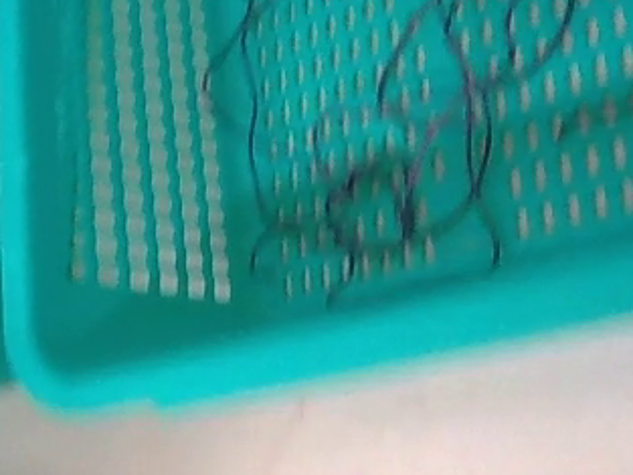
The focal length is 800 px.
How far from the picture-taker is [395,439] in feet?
0.96

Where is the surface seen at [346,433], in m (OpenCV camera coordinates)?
(0.012, 0.076, 0.304)

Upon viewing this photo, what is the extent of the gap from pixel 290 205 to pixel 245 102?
54 mm

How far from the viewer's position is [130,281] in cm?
29.0

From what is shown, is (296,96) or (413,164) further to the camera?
(296,96)

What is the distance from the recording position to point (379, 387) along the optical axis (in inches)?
11.85

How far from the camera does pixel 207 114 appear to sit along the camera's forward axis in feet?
1.14

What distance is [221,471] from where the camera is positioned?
330 mm

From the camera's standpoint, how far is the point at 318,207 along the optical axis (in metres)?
0.33

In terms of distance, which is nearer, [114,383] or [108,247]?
[114,383]

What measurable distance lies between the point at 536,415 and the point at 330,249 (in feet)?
0.34

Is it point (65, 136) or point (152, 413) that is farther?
point (152, 413)

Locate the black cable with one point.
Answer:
[419,71]

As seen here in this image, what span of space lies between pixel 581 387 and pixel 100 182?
185mm

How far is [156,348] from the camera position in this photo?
0.28 m

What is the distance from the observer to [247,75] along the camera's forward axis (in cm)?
35.4

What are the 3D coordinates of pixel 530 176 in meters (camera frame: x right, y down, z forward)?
(0.076, -0.021, 0.286)

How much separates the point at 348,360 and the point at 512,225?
0.373 ft
